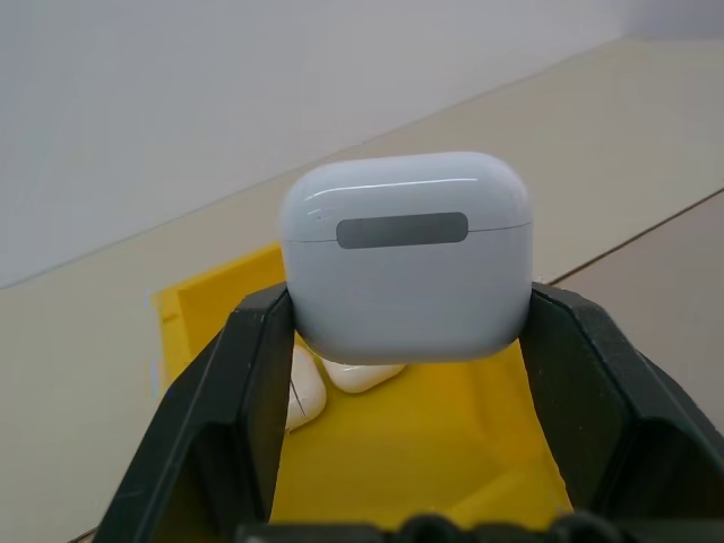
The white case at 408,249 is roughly 47 millimetres across.
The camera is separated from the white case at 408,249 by 84 millimetres.
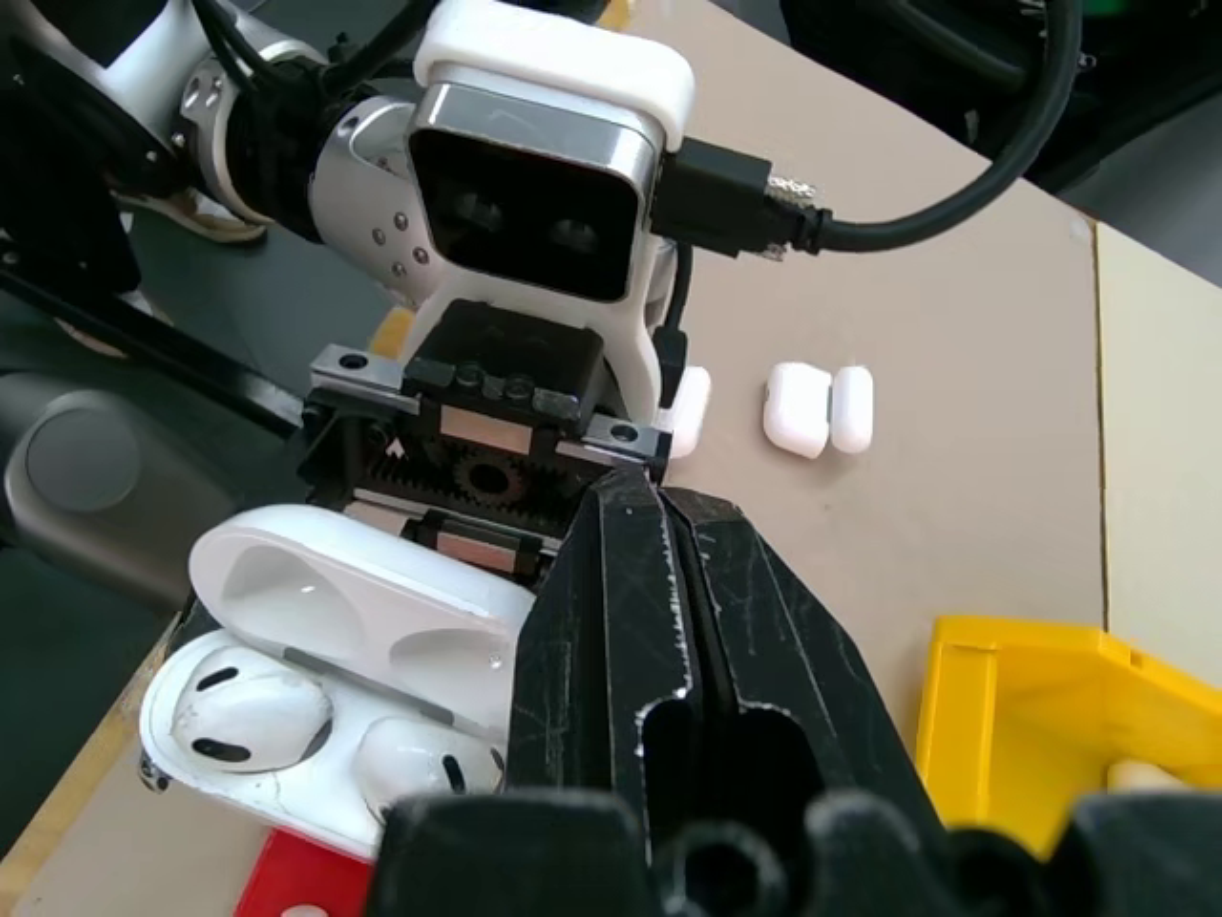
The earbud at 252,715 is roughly 19 millimetres across.
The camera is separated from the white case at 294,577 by 100 millimetres.
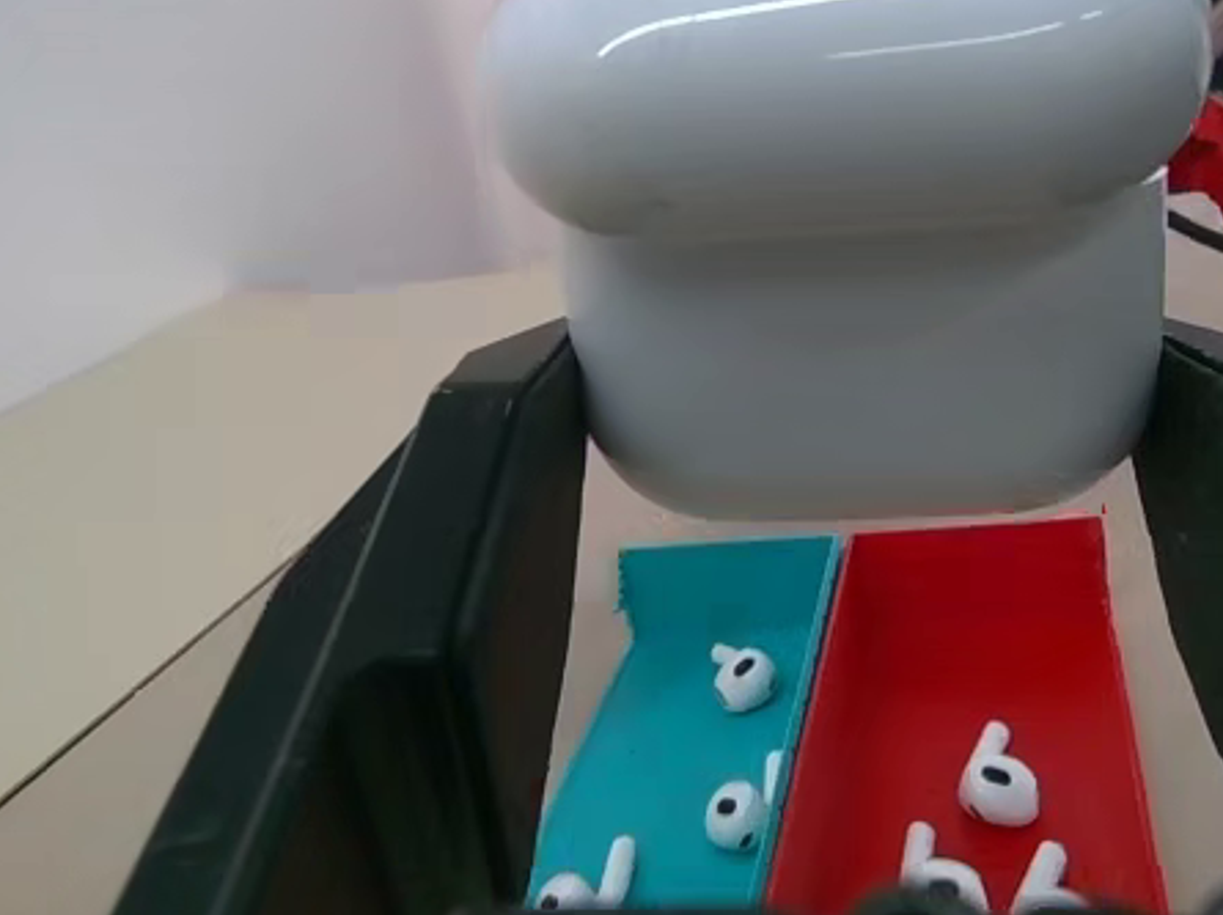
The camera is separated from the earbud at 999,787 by 237 millimetres.
